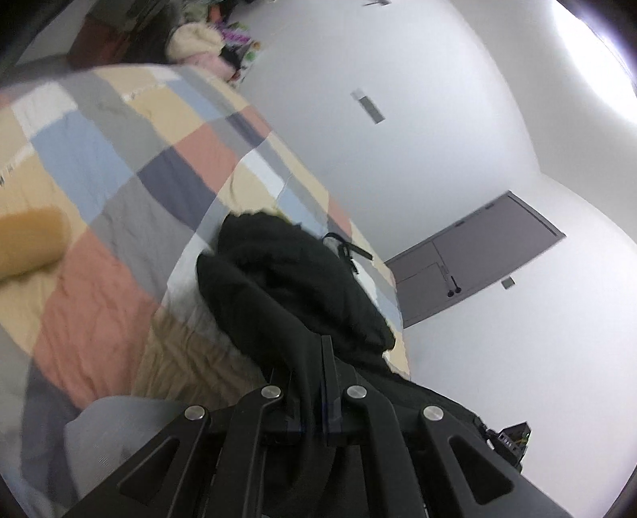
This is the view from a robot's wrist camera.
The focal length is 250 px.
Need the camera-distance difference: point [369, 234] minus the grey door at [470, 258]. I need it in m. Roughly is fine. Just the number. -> 0.6
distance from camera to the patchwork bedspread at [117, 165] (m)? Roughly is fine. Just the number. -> 0.3
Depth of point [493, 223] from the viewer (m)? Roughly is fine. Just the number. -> 1.9
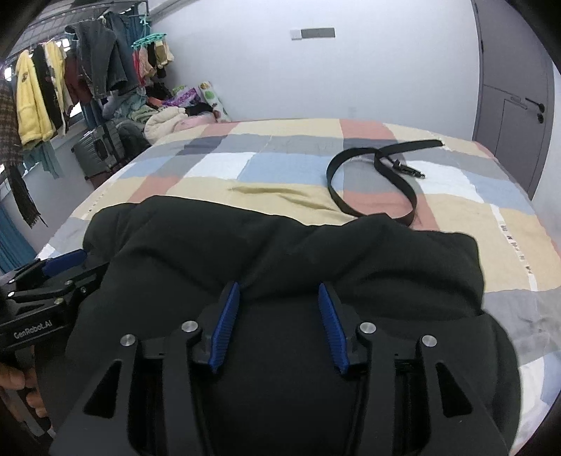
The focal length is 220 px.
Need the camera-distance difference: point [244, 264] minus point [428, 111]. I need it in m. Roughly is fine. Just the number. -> -1.1
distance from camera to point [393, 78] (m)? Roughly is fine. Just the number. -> 1.2
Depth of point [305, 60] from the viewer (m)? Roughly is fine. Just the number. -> 1.3
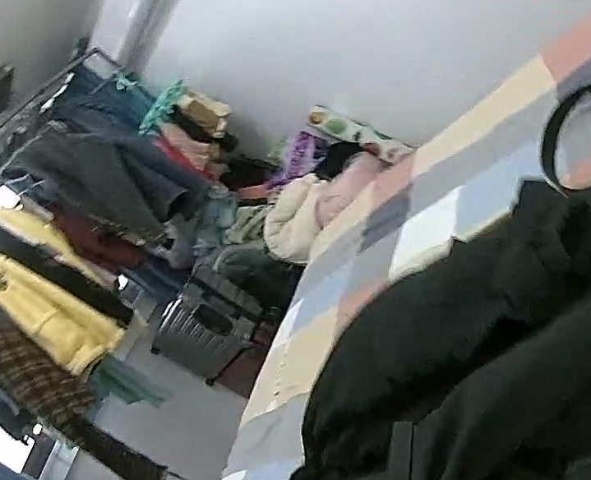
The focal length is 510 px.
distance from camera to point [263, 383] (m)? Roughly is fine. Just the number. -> 1.3
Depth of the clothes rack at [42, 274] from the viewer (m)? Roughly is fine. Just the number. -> 1.6
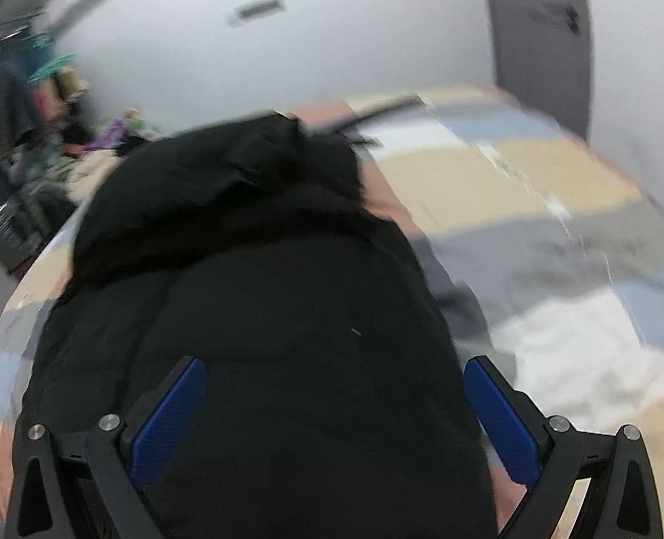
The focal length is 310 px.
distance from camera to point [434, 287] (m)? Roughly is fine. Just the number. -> 0.3
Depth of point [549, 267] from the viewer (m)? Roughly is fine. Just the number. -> 0.3
